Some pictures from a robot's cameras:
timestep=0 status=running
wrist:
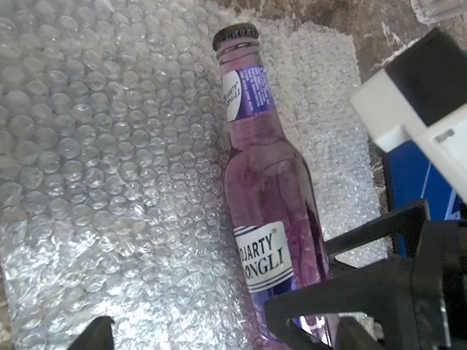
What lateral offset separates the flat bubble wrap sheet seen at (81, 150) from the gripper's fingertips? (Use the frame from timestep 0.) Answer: Left by 0.072 meters
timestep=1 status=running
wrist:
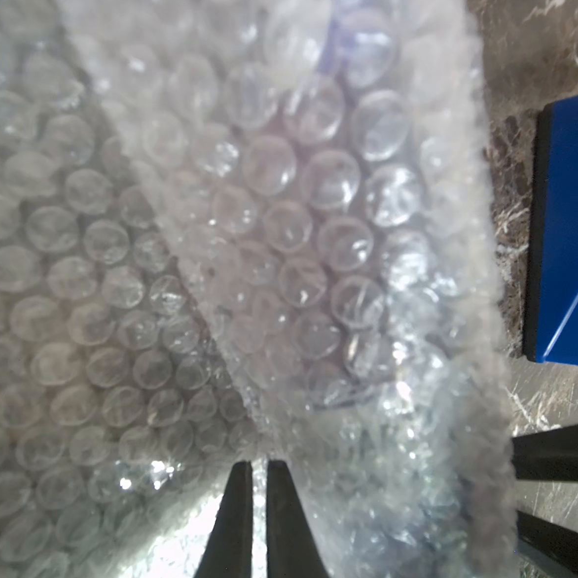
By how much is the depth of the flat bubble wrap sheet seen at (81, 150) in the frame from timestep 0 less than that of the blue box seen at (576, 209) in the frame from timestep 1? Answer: 0.031 meters
